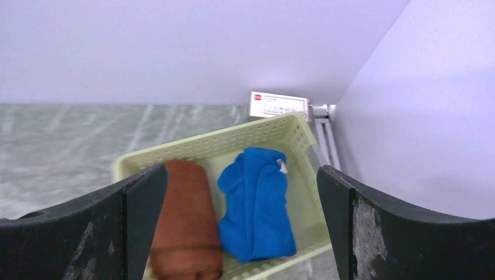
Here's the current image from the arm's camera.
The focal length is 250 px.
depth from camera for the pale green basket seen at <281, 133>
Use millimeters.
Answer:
460 millimeters
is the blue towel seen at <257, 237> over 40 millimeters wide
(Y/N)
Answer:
Y
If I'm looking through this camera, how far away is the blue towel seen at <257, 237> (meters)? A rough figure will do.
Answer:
0.34 meters
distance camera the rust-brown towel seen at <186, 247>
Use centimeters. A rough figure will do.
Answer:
33 centimeters
